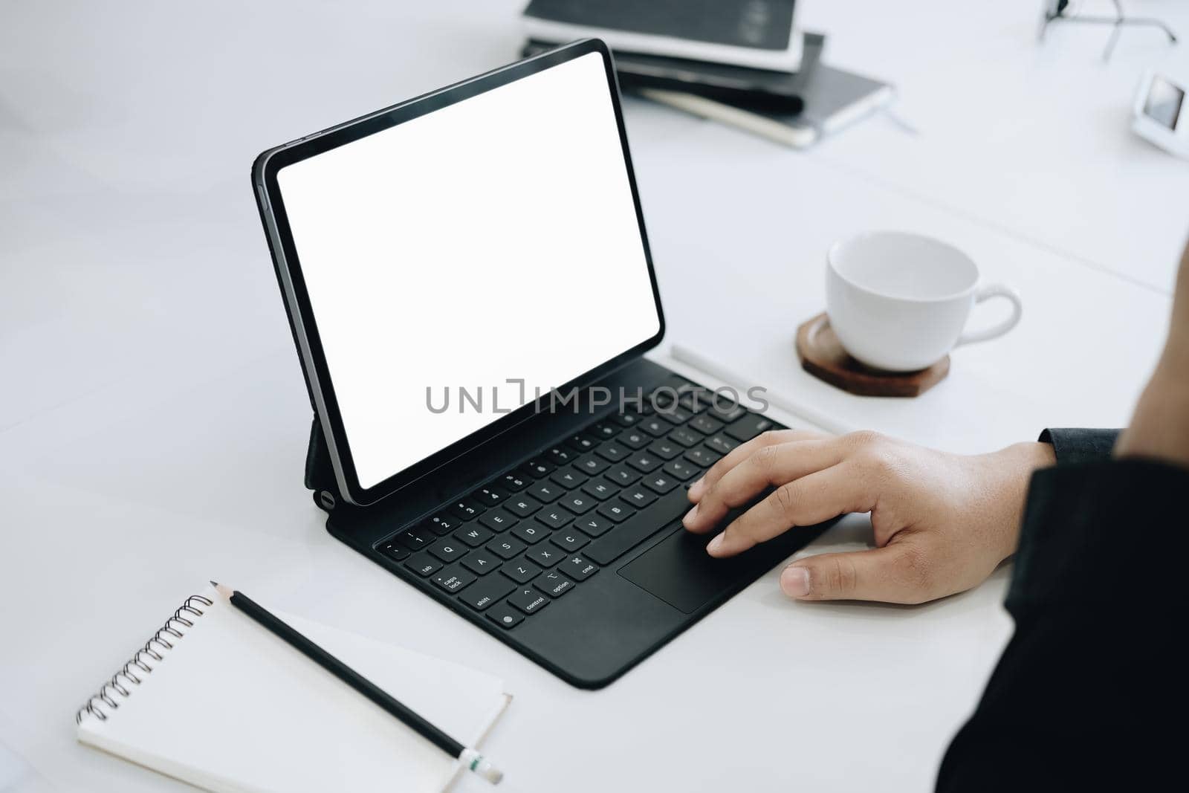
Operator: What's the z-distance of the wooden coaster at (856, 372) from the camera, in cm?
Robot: about 102.5 centimeters
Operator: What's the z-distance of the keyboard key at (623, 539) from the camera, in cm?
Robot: about 88.2 centimeters
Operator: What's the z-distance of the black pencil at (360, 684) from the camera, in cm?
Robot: about 78.3 centimeters
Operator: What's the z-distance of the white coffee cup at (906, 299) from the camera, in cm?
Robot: about 97.1 centimeters
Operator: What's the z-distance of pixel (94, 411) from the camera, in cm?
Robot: about 97.3 centimeters
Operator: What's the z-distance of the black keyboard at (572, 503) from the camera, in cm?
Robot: about 90.1 centimeters
